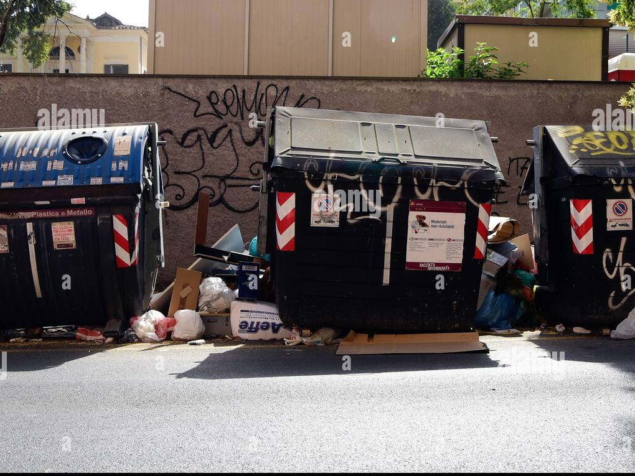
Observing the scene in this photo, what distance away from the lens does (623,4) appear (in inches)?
346

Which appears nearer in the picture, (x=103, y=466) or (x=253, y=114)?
(x=103, y=466)

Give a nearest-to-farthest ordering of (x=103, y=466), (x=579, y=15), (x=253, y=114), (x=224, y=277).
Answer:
1. (x=103, y=466)
2. (x=224, y=277)
3. (x=253, y=114)
4. (x=579, y=15)

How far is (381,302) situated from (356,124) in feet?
5.31

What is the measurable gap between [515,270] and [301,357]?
9.31 feet

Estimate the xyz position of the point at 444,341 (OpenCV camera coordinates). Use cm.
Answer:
(106, 86, 630)

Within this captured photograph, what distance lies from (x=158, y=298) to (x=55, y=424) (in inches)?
142

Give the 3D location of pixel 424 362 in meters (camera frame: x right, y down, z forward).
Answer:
(0.81, 0.94, 5.73)

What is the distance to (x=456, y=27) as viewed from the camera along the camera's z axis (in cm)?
1243

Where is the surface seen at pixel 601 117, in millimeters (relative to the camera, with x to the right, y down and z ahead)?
(3748, -1585, 9876)

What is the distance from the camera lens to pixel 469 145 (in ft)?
22.2

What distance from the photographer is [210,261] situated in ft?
27.2

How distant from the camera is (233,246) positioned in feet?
28.0

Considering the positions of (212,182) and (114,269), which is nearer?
(114,269)

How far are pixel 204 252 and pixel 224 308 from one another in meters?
0.63

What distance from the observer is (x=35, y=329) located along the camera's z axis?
7.14 meters

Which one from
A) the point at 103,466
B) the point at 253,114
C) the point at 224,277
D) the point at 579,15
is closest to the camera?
the point at 103,466

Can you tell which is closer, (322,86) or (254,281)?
(254,281)

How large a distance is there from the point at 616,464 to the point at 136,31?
1260 inches

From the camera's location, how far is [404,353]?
610 centimetres

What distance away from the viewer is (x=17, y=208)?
6560 millimetres

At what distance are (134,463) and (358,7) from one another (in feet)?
35.3
